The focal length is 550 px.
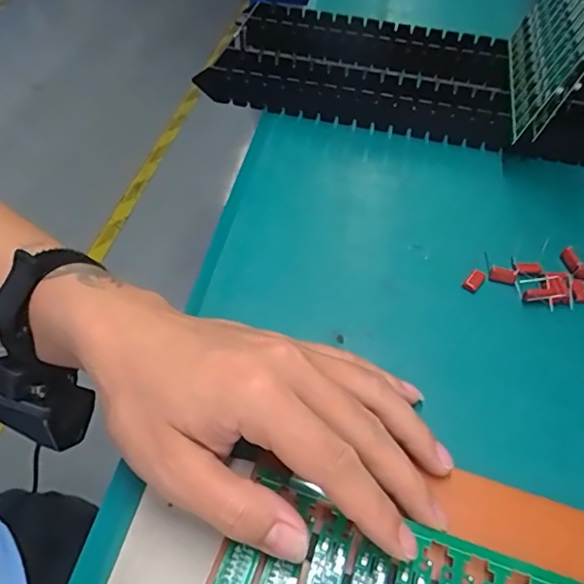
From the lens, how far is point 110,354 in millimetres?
253

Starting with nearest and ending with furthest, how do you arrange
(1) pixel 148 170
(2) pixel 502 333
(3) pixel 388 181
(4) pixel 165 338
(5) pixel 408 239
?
(4) pixel 165 338, (2) pixel 502 333, (5) pixel 408 239, (3) pixel 388 181, (1) pixel 148 170

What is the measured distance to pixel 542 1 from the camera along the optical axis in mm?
443

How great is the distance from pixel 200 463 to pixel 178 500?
0.017 metres

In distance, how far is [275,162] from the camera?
16.13 inches

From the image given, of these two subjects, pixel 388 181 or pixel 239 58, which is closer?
pixel 388 181

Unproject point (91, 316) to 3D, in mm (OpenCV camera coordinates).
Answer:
(-96, 11, 267)

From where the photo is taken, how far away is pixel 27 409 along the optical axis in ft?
0.980

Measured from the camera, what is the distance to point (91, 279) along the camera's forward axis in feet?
0.942

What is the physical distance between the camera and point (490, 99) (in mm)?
424

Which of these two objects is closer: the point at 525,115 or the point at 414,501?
the point at 414,501

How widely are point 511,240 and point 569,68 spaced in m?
0.120

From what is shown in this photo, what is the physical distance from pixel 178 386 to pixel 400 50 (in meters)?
0.371

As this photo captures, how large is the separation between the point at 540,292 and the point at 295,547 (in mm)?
210

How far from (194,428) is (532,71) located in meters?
0.362

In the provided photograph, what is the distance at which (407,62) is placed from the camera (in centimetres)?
46.0

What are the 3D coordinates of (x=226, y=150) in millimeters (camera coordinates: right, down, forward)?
(-194, -418, 1592)

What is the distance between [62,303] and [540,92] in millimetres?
337

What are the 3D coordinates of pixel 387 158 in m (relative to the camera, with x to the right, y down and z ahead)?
(0.075, -0.104, 0.416)

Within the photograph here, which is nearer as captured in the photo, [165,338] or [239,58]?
[165,338]

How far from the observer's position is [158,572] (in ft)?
0.775

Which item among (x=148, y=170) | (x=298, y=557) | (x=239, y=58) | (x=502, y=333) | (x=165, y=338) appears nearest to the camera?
(x=298, y=557)

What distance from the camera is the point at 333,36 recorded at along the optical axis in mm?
483
